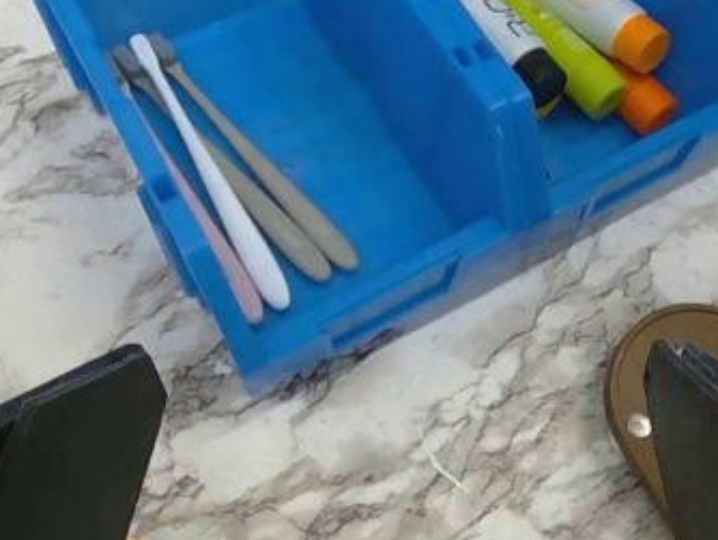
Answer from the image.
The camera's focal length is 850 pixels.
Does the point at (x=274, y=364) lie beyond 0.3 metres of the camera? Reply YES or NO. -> YES
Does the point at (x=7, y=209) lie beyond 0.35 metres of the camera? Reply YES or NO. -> YES
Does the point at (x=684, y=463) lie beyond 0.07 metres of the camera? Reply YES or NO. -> YES
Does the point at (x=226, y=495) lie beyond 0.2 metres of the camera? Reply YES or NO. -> YES
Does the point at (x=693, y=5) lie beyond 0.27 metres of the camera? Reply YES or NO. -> YES
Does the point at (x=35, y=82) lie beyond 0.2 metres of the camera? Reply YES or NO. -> YES
